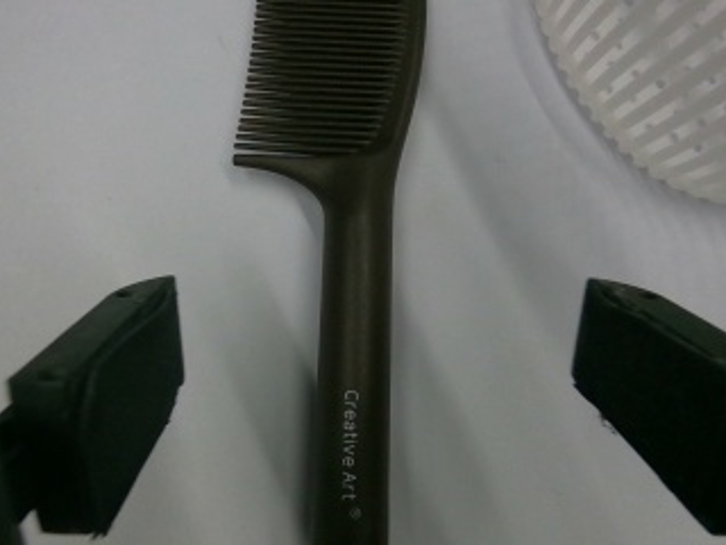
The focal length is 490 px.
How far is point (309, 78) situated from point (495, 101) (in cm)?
5.9

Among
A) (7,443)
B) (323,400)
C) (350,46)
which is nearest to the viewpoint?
(7,443)

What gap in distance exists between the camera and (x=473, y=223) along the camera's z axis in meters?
0.149

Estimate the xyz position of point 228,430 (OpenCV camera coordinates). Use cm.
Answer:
(-3.6, 4.2, 13.1)

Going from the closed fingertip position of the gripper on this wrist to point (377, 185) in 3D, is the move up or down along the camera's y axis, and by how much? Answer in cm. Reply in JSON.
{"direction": "up", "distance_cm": 3.0}

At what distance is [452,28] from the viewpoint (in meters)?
0.158

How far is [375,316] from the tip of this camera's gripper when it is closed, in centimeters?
1.5

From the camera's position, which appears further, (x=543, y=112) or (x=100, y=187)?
(x=543, y=112)

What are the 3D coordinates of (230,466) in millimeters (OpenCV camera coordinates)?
(-35, 52, 129)

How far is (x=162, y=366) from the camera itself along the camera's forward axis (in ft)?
0.277

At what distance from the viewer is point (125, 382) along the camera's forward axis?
0.071 metres

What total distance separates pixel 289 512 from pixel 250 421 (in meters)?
0.026

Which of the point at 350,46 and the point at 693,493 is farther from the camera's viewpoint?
the point at 350,46

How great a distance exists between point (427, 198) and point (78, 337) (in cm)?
10.5

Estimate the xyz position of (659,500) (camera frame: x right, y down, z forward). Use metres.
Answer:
(0.085, 0.065, 0.145)

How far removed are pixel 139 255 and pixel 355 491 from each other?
0.277 feet

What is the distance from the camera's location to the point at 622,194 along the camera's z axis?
158 millimetres

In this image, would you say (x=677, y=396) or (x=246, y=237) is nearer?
(x=677, y=396)

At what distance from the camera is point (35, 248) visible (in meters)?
0.130

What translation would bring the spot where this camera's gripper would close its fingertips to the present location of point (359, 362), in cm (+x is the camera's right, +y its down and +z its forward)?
(-0.4, 1.6, 1.0)

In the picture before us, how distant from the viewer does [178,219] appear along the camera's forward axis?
0.449 ft

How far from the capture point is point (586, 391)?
95 millimetres

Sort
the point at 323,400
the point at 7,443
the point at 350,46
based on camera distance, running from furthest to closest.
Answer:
the point at 350,46 → the point at 323,400 → the point at 7,443

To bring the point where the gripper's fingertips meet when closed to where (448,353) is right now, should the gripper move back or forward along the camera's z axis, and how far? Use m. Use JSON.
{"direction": "forward", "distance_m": 0.030}

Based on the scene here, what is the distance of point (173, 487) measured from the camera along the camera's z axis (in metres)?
0.126

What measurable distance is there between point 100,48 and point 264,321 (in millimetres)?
94
